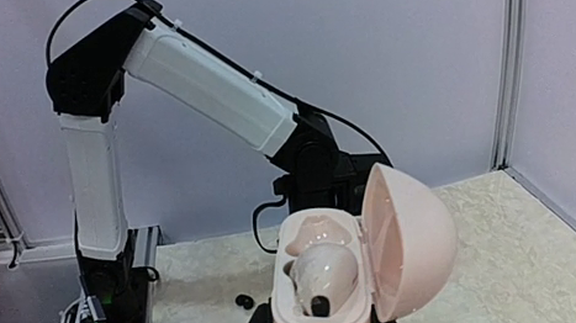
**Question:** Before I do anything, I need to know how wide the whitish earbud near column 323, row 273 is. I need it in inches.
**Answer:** 0.5 inches

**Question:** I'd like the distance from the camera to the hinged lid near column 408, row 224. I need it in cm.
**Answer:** 8.0 centimeters

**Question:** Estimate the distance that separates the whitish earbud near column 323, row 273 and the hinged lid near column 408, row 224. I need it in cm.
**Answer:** 2.0 centimeters

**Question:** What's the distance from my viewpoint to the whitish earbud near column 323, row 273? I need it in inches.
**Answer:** 3.2 inches

